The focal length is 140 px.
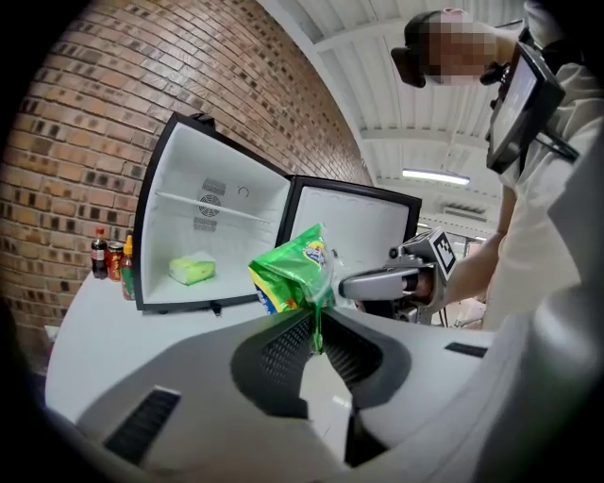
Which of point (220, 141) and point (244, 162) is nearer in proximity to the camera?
point (220, 141)

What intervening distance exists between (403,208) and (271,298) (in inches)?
15.18

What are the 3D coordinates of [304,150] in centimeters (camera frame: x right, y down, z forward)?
(-4.6, -63.7, 95.8)

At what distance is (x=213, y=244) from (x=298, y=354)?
0.539 meters

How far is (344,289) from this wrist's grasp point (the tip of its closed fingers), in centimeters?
5.6

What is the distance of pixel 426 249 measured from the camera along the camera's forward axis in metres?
0.168

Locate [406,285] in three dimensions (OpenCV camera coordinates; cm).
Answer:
(12.0, 6.1, 15.4)

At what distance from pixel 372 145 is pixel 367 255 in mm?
2351

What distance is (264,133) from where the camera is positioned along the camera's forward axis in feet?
2.218

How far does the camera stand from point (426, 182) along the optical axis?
7.590ft

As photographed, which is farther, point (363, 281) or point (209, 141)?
point (209, 141)

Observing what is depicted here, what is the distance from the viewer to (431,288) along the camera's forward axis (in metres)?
0.157

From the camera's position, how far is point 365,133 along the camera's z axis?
5.772 ft

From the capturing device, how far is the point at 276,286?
108mm

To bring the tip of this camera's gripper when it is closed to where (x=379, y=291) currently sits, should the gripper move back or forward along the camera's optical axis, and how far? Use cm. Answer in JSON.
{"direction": "forward", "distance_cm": 4.0}

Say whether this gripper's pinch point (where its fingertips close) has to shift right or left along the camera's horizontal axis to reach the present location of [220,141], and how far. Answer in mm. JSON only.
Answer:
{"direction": "left", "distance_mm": 221}

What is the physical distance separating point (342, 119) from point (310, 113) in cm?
59.9

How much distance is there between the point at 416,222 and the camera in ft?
1.083

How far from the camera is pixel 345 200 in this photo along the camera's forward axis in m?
0.398

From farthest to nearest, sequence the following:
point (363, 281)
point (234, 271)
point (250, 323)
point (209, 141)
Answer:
point (234, 271) > point (209, 141) > point (363, 281) > point (250, 323)

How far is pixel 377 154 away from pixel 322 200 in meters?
2.416

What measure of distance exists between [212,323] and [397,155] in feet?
9.432

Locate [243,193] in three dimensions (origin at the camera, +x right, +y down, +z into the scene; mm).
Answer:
(-272, -176, 540)

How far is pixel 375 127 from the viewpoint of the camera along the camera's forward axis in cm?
167.2

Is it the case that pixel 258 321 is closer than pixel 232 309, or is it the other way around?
pixel 258 321

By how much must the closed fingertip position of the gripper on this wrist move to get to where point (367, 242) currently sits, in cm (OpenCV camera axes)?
(14.7, -3.7, 26.2)

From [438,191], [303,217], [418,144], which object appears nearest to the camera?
[303,217]
